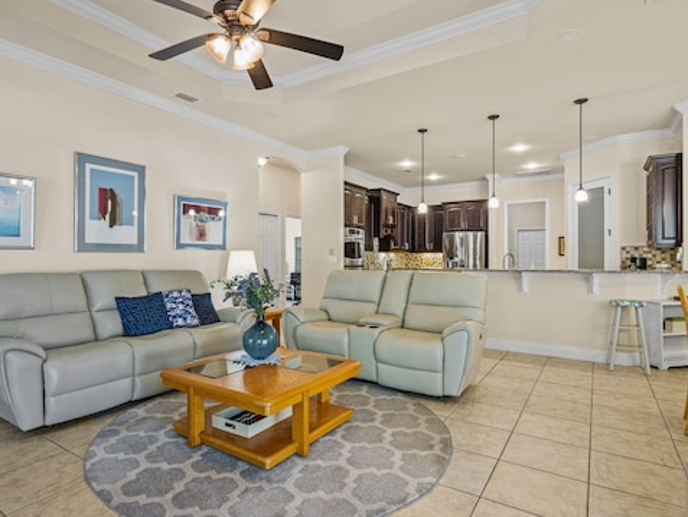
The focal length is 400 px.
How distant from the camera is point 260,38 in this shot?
2509 mm

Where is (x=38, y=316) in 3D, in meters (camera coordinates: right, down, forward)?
(-2.40, 0.46, 3.13)

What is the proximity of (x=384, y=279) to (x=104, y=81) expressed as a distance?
11.4 ft

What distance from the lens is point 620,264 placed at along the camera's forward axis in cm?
584

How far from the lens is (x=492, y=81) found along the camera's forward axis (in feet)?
12.9

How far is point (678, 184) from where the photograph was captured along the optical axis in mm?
4826

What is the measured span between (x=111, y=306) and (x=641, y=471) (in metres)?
3.99

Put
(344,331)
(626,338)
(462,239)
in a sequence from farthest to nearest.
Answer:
(462,239) → (626,338) → (344,331)

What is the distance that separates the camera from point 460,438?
268cm

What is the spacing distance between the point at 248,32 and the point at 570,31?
7.79 feet

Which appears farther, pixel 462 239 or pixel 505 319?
pixel 462 239

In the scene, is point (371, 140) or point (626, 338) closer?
point (626, 338)

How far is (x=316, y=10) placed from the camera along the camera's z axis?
3.10 meters

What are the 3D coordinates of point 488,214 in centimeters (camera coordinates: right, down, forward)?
(306, -94, 868)

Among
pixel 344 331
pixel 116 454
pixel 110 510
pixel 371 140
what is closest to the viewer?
pixel 110 510

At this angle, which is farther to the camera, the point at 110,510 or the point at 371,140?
the point at 371,140

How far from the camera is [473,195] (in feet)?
30.1

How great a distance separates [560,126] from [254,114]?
13.1ft

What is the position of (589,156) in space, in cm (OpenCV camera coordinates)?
(382, -159, 640)

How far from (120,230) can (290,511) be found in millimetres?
3358

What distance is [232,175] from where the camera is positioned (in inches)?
211

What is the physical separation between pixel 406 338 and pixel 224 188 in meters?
3.17

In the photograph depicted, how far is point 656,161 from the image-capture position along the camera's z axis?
197 inches
